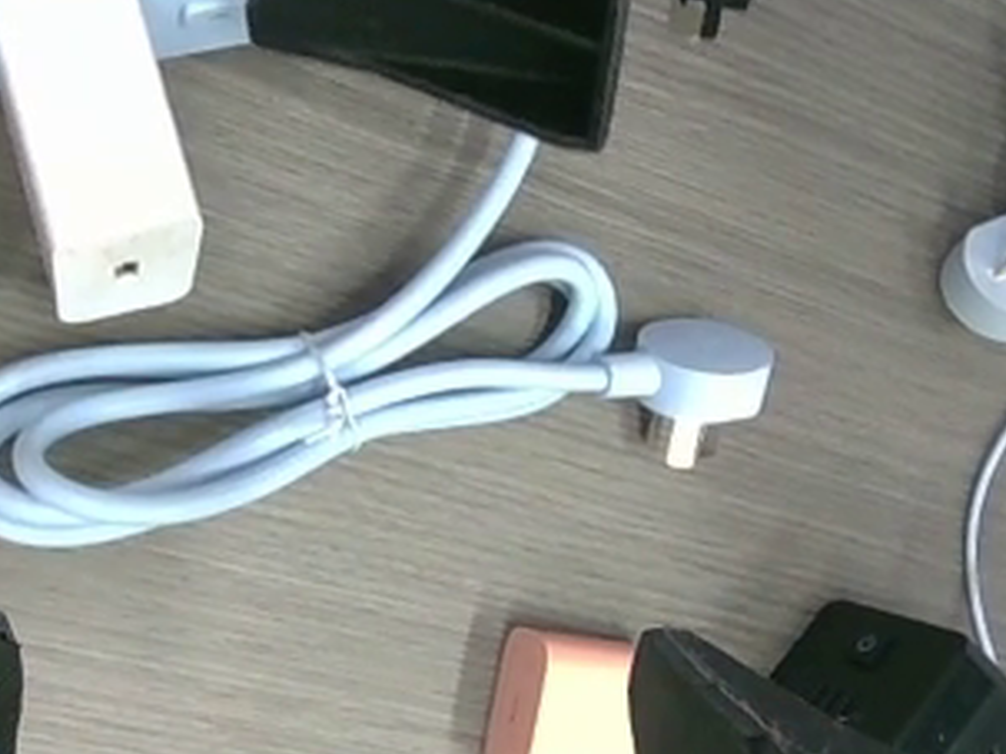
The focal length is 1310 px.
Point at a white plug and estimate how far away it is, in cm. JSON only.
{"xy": [84, 101], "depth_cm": 26.1}
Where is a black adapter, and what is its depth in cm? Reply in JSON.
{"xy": [898, 679], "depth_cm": 35.0}
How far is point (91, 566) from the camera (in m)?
0.327
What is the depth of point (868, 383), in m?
0.392
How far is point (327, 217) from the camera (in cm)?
33.7
